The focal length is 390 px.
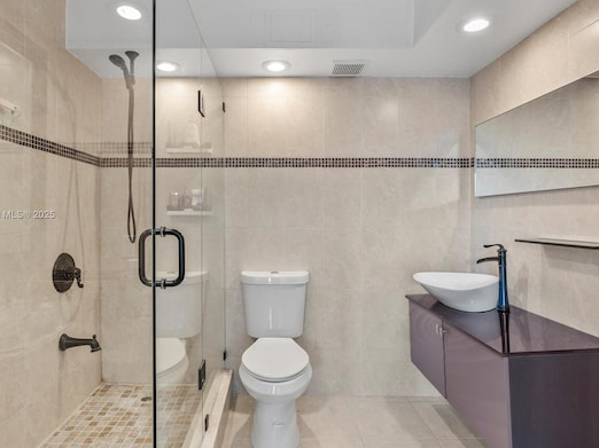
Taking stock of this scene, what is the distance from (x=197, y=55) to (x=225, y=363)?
1877 mm

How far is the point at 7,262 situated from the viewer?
1.12 meters

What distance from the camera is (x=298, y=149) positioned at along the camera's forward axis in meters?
2.54

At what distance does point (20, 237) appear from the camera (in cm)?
114

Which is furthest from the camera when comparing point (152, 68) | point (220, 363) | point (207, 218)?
point (220, 363)

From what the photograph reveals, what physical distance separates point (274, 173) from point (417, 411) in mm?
1724

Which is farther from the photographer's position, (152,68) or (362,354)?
(362,354)

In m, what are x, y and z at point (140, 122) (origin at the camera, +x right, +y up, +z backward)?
(-0.49, 0.31, -1.16)

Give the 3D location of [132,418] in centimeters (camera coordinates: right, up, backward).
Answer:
(-53, -61, -122)

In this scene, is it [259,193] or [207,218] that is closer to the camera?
[207,218]

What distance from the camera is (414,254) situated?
261cm

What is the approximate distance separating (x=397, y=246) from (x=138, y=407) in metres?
1.85

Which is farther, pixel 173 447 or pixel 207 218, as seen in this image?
pixel 207 218

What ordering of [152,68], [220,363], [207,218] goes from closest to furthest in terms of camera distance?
[152,68] < [207,218] < [220,363]

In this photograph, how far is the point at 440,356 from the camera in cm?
203

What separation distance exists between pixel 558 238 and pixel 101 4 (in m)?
2.03

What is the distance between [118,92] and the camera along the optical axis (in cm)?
119

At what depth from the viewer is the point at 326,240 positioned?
257 centimetres

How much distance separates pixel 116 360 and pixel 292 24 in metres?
1.83

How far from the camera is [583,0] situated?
167 centimetres

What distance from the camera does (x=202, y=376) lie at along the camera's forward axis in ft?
6.09

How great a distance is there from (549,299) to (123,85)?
2.01 metres

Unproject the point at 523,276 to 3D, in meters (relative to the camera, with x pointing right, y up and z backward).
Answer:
(1.14, -0.27, -2.09)
